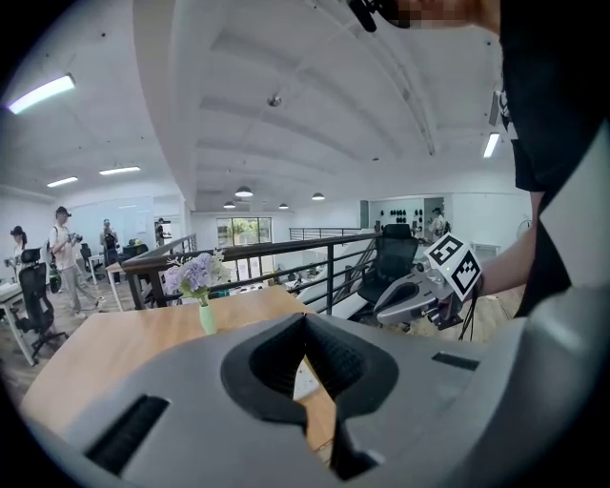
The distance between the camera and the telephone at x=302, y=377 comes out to 0.28 m.
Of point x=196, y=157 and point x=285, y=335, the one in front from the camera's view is point x=285, y=335.
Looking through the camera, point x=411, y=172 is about 3.93 m away.
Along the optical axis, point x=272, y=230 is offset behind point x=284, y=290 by 6.13 m.
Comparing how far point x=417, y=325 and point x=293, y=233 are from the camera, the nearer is point x=417, y=325.
